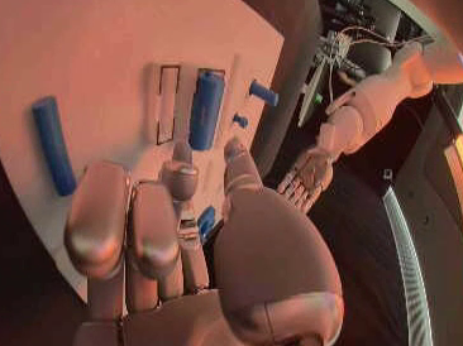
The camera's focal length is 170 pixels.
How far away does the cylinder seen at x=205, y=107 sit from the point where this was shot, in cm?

~14.9 centimeters

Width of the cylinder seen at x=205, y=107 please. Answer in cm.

~2.5 centimeters

